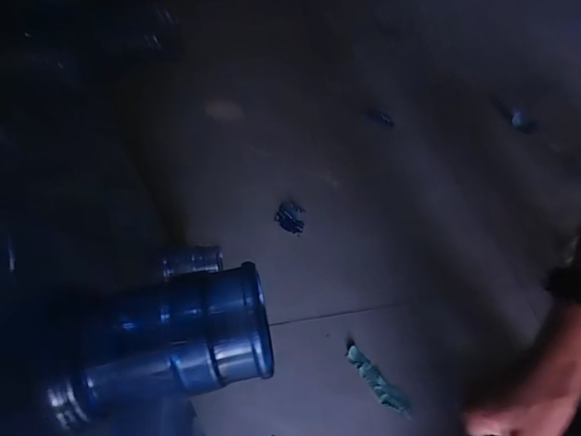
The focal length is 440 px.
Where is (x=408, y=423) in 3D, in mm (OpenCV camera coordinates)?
(220, 385, 814)

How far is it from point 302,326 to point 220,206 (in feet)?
1.354

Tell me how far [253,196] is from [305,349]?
0.464 metres

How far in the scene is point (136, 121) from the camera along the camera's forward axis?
93.2 cm

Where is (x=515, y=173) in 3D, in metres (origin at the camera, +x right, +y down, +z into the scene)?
(0.704, -0.139, 1.359)

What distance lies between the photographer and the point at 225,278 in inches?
8.42

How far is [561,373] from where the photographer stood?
0.323 m

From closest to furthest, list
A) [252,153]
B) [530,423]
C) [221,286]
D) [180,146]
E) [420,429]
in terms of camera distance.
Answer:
[221,286]
[530,423]
[420,429]
[180,146]
[252,153]

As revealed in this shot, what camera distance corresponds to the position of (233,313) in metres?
0.217

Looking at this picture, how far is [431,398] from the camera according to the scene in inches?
32.89

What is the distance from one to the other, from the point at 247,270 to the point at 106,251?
1.849 feet

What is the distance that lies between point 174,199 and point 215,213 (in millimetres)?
121

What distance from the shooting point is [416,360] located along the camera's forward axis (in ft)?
2.906

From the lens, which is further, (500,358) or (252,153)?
(252,153)

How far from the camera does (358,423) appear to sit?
823 mm

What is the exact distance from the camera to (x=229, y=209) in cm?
117.6

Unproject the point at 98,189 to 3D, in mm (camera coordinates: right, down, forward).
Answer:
(-301, -44, 684)

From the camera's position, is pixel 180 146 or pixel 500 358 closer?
pixel 500 358

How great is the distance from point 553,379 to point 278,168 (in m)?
0.912

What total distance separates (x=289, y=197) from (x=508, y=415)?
3.014 feet

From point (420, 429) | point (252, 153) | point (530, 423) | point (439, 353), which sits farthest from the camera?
point (252, 153)

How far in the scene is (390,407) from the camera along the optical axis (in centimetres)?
83.3

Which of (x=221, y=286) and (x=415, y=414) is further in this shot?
(x=415, y=414)
